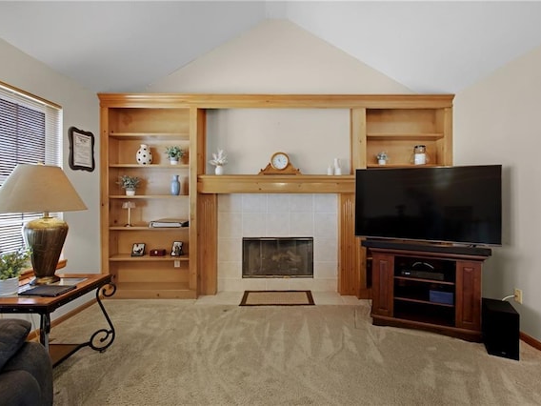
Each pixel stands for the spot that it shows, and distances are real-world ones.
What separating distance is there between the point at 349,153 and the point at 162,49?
2.37 m

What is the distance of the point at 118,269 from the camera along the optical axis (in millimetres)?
3387

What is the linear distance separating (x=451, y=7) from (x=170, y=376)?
343cm

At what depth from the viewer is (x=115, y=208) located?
11.1 ft

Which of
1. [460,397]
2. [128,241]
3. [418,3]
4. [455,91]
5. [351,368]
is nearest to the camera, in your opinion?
[460,397]

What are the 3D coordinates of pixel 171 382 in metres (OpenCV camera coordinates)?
(-0.62, 1.14, 1.75)

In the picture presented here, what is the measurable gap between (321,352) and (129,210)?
272 centimetres

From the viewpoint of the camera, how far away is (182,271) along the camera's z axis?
341cm

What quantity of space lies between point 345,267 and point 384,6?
264cm

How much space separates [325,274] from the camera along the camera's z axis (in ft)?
11.1

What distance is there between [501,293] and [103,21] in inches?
166

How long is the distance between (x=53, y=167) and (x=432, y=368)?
2.90 metres

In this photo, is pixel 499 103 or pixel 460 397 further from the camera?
pixel 499 103

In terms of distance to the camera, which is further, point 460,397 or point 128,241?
point 128,241

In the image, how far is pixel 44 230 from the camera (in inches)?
74.3

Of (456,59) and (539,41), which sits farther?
(456,59)

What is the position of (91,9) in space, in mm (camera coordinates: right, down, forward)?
(-1419, -1545, 2234)

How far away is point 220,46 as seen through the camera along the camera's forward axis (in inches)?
129

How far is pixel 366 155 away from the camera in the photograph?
10.3ft

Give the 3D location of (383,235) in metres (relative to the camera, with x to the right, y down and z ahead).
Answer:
(1.10, 0.32, 2.61)

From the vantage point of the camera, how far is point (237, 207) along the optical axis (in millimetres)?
3425

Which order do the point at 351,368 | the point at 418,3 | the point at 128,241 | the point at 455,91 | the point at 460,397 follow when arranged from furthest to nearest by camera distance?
the point at 128,241, the point at 455,91, the point at 418,3, the point at 351,368, the point at 460,397

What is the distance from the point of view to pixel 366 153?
315 centimetres
